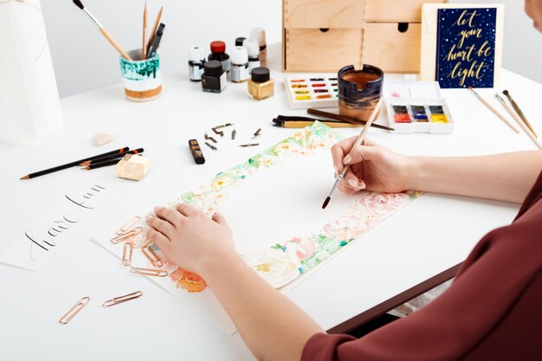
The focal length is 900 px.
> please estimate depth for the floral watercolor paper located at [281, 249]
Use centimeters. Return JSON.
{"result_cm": 111.7}
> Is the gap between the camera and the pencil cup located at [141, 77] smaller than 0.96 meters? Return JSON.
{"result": false}
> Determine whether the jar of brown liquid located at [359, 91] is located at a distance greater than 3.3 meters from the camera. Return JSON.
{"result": false}
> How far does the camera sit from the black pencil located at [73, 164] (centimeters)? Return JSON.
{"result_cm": 126.7}
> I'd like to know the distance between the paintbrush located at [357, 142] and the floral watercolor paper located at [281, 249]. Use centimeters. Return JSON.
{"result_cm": 19.9}
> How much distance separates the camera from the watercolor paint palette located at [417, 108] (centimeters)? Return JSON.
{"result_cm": 137.7}
